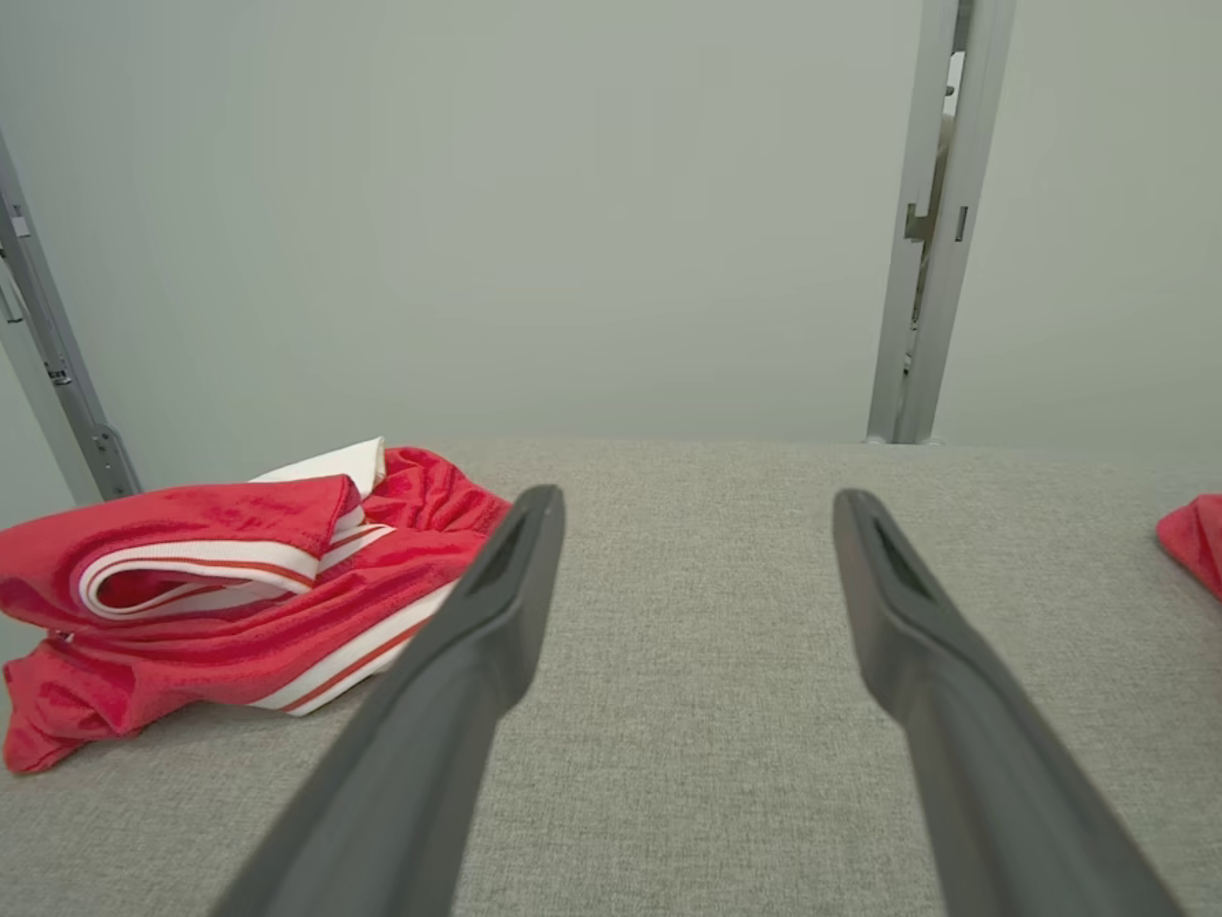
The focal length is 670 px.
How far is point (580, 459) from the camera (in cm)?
45.9
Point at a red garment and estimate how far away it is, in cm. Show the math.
Pixel: (215, 593)
Opposite edges: (224, 485), (271, 707)
Size in pixels = sqrt((271 - 224)^2 + (707 - 485)^2) = 227 px
Actual size: about 9.3 cm
Distance from the camera = focal length * actual size / size in pixels = 670 * 9.3 / 227 = 27.4 cm
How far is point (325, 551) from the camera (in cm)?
28.0
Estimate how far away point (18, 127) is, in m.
0.673
